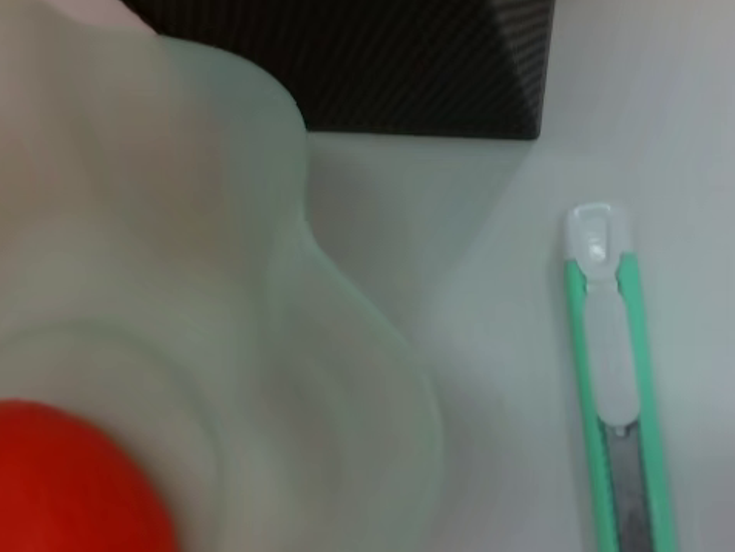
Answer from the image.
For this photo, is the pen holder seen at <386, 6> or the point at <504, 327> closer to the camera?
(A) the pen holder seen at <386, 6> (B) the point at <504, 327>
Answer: A
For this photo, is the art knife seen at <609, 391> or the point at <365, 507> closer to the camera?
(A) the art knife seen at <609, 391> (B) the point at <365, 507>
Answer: B
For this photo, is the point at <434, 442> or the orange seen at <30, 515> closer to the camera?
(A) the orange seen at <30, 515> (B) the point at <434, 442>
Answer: B
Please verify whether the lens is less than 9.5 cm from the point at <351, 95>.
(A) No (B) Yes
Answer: A
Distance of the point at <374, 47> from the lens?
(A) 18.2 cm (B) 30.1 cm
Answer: A
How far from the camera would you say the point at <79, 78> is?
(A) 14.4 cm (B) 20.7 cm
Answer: B
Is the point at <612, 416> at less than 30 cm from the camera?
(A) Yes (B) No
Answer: A
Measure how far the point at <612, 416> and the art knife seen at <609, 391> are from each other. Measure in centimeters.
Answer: 0.5 cm.
